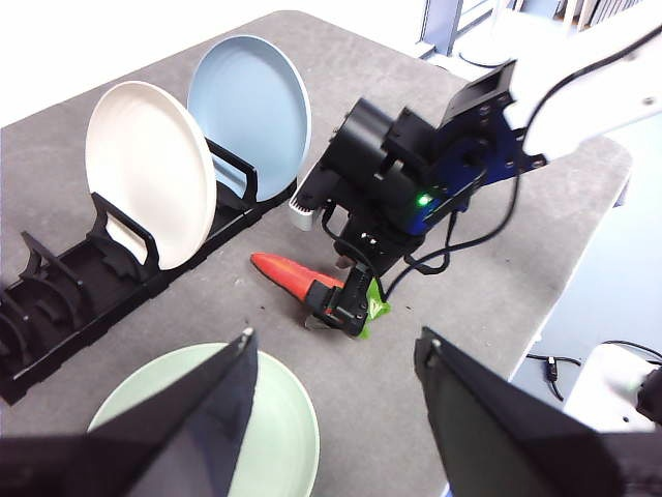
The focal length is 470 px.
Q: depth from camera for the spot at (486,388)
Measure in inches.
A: 3.7 in
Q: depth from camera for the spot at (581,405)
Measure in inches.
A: 18.9 in
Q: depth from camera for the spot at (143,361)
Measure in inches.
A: 19.0 in
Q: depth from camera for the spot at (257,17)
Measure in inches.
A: 40.0 in
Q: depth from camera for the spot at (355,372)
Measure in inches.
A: 19.2 in
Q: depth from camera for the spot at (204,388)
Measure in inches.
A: 3.7 in
